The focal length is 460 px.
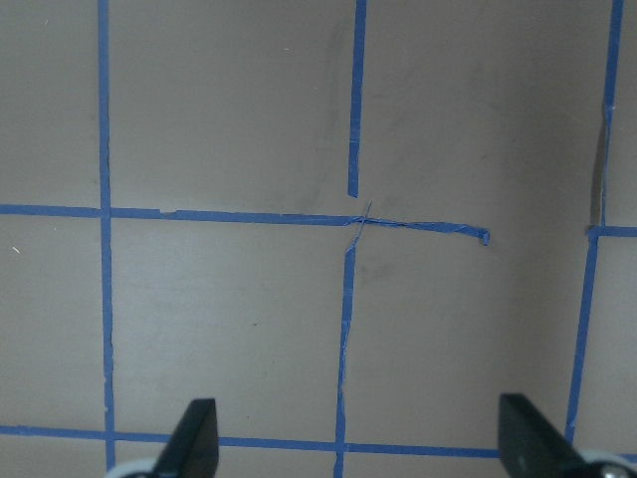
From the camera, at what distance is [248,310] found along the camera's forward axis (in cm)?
46.5

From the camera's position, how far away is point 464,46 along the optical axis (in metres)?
0.426

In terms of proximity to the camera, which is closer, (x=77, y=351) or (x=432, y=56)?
(x=432, y=56)

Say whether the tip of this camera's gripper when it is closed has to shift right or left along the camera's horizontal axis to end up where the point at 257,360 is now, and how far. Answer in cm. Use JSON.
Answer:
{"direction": "left", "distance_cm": 7.6}

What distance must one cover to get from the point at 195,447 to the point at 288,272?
1.110 ft

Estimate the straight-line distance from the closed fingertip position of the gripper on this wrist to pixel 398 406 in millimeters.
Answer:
341

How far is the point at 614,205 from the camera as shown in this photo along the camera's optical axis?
0.442 m

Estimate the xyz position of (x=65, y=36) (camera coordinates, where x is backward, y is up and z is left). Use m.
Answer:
(-0.434, 0.193, 0.240)

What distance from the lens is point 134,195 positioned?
17.81 inches

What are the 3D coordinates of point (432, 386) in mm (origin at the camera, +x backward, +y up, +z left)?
(-471, -149, -115)

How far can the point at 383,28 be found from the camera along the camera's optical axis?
426 millimetres

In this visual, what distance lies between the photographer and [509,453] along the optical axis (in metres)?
0.138

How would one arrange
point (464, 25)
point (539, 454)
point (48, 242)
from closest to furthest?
point (539, 454), point (464, 25), point (48, 242)

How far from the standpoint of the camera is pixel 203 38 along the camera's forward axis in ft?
1.414

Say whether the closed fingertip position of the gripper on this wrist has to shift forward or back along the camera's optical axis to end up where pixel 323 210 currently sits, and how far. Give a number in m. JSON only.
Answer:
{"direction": "forward", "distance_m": 0.290}

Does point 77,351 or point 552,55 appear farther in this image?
point 77,351

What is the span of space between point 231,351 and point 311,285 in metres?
0.107

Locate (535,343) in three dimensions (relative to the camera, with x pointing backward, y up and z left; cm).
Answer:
(-46.3, -10.3, -21.7)

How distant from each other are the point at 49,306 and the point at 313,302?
269 mm

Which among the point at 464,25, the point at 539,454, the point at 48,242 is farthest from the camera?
the point at 48,242

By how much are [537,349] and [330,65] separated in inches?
13.58

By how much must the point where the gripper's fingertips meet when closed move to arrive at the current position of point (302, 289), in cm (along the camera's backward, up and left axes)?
(-30.1, 0.9, 3.0)

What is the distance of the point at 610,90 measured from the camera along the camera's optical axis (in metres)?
0.428

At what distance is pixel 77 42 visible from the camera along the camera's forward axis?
43.4cm

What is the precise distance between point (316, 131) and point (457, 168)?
0.139 metres

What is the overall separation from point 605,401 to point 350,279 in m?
0.290

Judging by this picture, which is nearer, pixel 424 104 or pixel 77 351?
pixel 424 104
